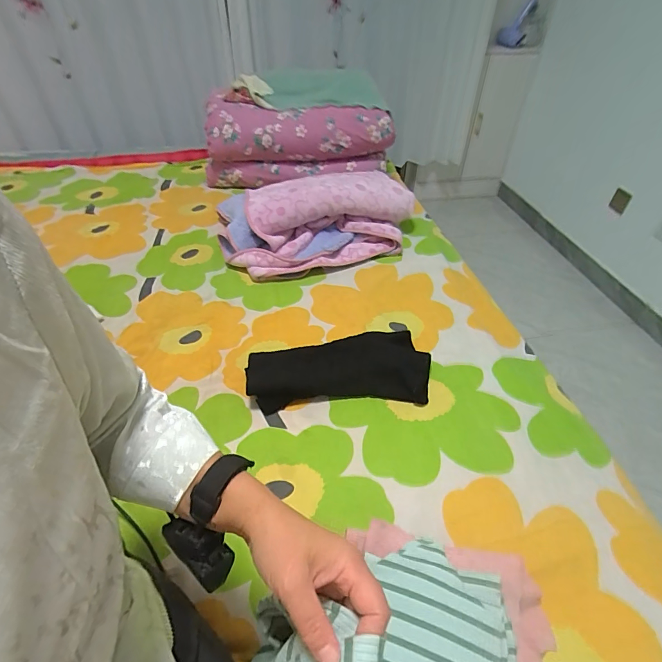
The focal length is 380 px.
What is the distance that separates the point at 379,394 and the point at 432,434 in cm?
11.9

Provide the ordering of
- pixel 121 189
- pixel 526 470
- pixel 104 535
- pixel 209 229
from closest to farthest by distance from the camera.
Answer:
pixel 104 535, pixel 526 470, pixel 209 229, pixel 121 189

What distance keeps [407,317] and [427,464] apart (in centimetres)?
36.9

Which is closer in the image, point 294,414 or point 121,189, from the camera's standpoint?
point 294,414

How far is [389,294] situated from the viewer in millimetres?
975

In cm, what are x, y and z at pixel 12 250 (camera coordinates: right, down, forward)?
(-15.2, -3.9, 18.3)

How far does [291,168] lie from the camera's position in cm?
134.0

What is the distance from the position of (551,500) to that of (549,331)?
1257mm

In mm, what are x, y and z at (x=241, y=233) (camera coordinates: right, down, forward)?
(-243, -264, 1040)

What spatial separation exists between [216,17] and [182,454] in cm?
229.1

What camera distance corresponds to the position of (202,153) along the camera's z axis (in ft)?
4.93

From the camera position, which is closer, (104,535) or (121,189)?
(104,535)

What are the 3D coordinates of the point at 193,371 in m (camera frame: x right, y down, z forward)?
(-0.294, 0.086, 0.818)

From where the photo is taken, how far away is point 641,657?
47.3 centimetres

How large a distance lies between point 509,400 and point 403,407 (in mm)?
205

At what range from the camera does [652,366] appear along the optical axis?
1.45m

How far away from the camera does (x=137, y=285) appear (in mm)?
1007

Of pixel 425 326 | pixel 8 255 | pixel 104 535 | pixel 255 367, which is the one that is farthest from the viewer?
pixel 425 326

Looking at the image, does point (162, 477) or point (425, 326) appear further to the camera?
point (425, 326)

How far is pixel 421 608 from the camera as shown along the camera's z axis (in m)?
0.45

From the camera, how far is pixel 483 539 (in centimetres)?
56.5

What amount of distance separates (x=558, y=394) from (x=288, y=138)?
3.567 feet

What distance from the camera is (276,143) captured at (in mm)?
1288
